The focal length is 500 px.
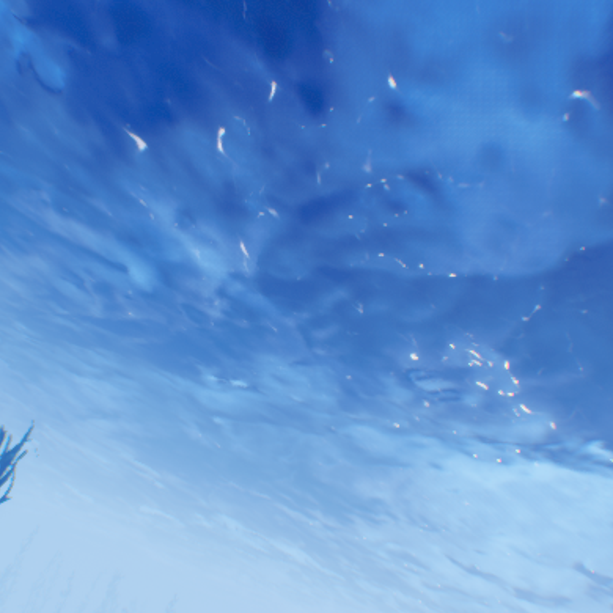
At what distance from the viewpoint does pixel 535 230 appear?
8.28 meters

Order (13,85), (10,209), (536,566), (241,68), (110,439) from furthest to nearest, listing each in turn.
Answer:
1. (110,439)
2. (536,566)
3. (10,209)
4. (13,85)
5. (241,68)

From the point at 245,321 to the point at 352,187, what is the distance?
5.33 metres

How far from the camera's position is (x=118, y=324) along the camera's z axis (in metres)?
15.1

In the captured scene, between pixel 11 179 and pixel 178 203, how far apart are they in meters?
4.40

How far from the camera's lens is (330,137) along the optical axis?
314 inches

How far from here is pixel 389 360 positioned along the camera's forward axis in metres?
12.2

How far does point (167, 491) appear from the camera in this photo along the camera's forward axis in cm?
3101

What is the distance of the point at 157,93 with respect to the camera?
8210 millimetres

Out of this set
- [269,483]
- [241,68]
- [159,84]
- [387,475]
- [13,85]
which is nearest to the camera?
[241,68]

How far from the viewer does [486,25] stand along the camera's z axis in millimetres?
6273

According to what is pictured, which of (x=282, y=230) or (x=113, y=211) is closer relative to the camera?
(x=282, y=230)

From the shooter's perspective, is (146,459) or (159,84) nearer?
(159,84)

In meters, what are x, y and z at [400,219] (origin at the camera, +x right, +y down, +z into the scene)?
(1.54, -1.48, 8.85)

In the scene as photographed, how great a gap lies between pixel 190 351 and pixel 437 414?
23.7 ft

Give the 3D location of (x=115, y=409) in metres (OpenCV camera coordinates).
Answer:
(-8.62, 4.63, 21.62)

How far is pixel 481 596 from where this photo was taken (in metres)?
26.0

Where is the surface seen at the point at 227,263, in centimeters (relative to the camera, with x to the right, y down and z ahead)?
(-182, -96, 1116)

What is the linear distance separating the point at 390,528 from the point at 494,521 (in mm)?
5692

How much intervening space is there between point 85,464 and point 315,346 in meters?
27.3

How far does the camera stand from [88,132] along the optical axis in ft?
30.5

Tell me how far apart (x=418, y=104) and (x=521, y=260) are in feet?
10.7

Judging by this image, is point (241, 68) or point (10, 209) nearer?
point (241, 68)
